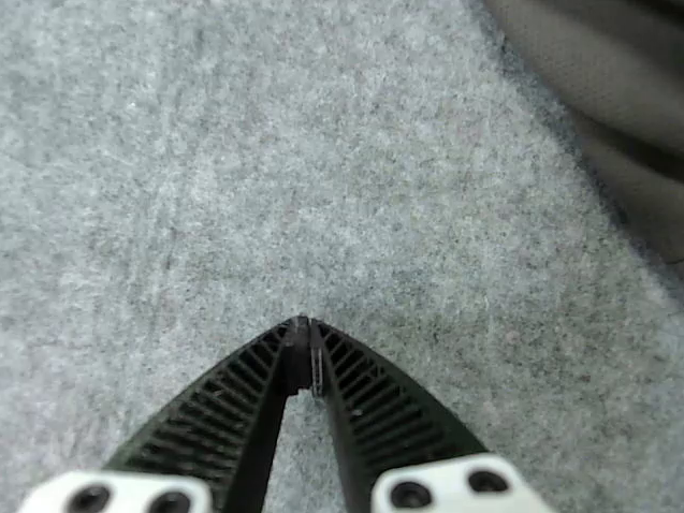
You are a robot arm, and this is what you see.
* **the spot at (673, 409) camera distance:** 12.9 cm
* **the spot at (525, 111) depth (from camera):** 13.7 cm
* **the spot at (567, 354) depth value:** 13.2 cm
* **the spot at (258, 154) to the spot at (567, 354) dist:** 10.2 cm
